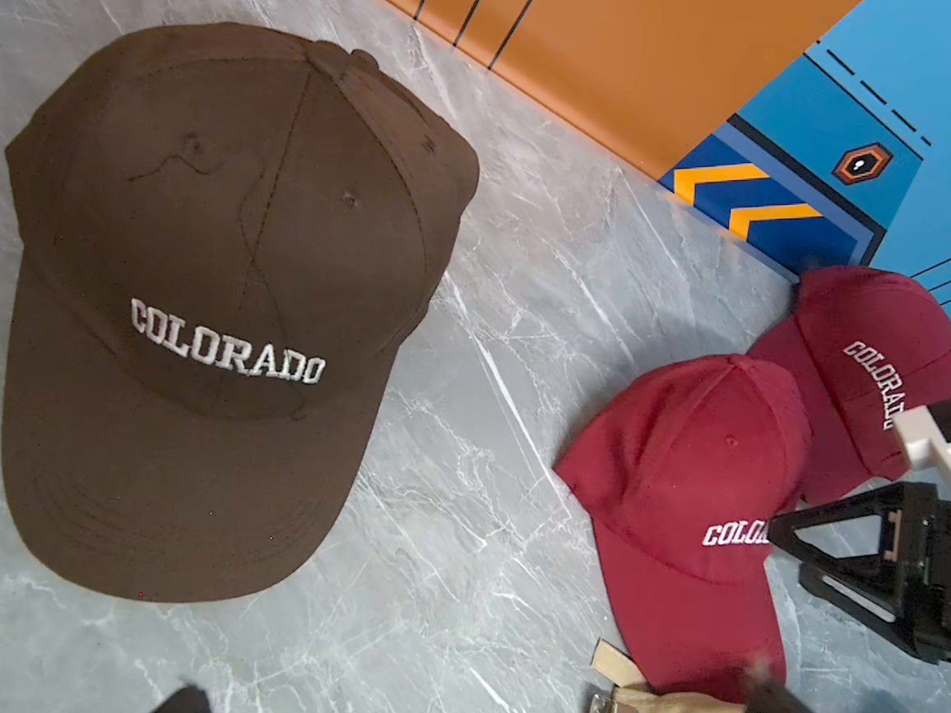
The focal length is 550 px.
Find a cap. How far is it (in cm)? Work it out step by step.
Pixel: (245, 190)
Edge pixels: (66, 577), (299, 37)
Span in pixels = √((299 − 66)² + (577 − 37)²) = 588 px
Physical span ≈ 22.5 cm
Depth = focal length × physical span / span in pixels = 550 × 22.5 / 588 = 21.0 cm
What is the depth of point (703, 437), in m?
0.359
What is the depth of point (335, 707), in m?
0.276
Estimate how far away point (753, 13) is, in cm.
42.6
